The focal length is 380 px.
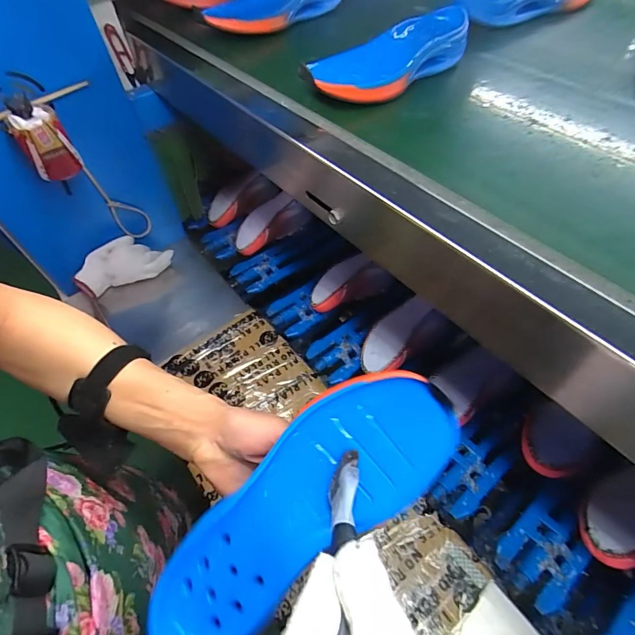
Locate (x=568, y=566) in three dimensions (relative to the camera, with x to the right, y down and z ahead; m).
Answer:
(0.337, 0.335, 0.513)

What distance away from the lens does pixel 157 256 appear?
2.565 ft

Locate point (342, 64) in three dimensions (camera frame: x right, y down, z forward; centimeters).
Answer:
(3.2, -31.5, 47.5)

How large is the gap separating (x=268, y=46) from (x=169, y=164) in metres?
0.335

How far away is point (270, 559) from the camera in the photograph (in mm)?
270

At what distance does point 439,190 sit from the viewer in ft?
1.122

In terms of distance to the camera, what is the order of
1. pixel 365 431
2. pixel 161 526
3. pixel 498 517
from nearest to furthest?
pixel 365 431, pixel 161 526, pixel 498 517

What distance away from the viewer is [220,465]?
12.48 inches

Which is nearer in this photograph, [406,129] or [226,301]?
[406,129]

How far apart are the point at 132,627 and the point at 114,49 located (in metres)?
0.782

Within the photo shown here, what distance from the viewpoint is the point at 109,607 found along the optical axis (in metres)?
0.288

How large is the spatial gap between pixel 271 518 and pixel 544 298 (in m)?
0.246

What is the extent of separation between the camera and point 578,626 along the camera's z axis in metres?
0.612

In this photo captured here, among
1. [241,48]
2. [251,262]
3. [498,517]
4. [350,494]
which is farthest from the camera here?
[251,262]

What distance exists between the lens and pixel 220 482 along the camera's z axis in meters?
0.316

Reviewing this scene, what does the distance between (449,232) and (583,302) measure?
10.5 cm

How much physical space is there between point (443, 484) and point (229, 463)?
0.385 meters

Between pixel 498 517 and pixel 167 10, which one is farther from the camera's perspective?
pixel 498 517

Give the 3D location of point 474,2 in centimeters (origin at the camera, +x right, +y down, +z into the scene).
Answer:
(22.9, -45.9, 55.6)

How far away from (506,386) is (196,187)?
763 mm

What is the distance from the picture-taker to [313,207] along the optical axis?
0.429 metres

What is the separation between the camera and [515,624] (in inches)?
17.74
